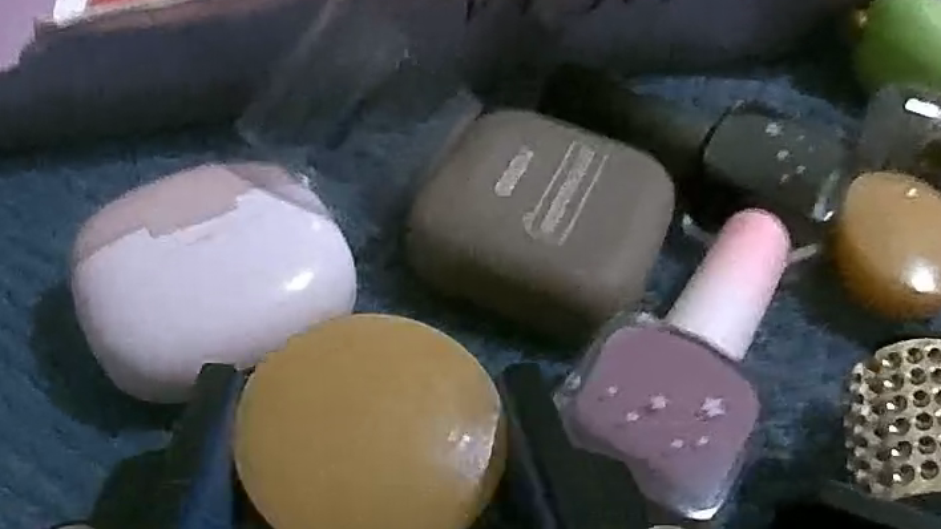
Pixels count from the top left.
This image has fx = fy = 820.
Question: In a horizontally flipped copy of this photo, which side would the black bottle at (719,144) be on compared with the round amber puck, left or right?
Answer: Left.

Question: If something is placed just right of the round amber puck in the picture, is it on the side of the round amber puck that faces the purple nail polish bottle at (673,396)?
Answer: Yes.

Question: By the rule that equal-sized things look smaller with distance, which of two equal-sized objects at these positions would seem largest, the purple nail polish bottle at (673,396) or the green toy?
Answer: The purple nail polish bottle.

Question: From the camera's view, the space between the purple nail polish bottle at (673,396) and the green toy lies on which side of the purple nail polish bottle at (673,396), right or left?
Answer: Right.

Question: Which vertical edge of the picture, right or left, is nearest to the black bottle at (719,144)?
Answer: Right.

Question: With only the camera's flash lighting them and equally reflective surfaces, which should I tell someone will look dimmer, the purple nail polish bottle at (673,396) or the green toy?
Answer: The green toy.

